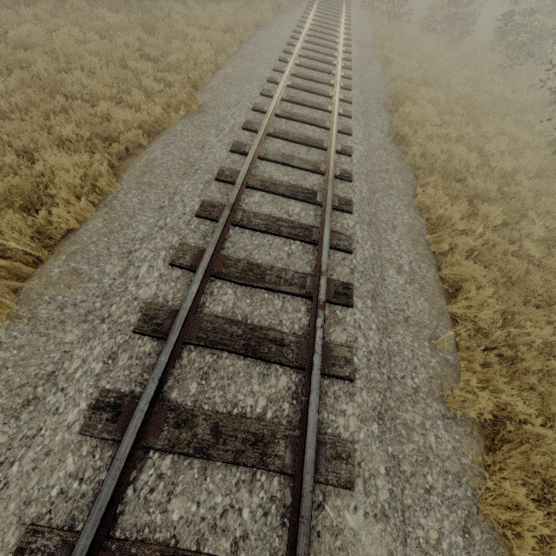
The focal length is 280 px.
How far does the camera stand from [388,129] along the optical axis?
779 cm

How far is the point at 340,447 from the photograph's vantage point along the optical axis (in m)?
2.69

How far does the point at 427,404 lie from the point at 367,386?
0.81 meters

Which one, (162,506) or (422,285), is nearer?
(162,506)

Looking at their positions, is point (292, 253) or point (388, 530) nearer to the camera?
point (388, 530)

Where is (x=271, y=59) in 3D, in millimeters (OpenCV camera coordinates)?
(-214, -7166, 9117)

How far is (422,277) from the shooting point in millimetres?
4566

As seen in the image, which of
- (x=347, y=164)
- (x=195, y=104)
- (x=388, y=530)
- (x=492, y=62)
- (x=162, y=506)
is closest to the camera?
(x=162, y=506)

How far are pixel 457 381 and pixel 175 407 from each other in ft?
11.3

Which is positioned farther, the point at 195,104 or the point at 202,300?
the point at 195,104

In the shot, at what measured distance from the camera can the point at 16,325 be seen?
3053 mm

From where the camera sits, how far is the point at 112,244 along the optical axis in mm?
3893

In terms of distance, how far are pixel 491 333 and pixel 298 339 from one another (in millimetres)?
3415

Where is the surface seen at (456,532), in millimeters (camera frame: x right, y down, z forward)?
(1682, 2402, 2619)

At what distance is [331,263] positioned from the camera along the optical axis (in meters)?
4.17

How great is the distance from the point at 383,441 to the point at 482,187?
6.48 m

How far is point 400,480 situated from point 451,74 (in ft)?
55.7

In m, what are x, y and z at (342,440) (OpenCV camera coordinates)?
(0.63, 1.60, 2.73)

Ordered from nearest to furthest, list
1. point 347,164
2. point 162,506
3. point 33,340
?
1. point 162,506
2. point 33,340
3. point 347,164

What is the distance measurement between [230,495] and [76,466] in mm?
1309

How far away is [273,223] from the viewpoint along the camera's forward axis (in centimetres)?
439

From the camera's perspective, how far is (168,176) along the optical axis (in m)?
4.96

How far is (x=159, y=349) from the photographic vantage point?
3.00 meters
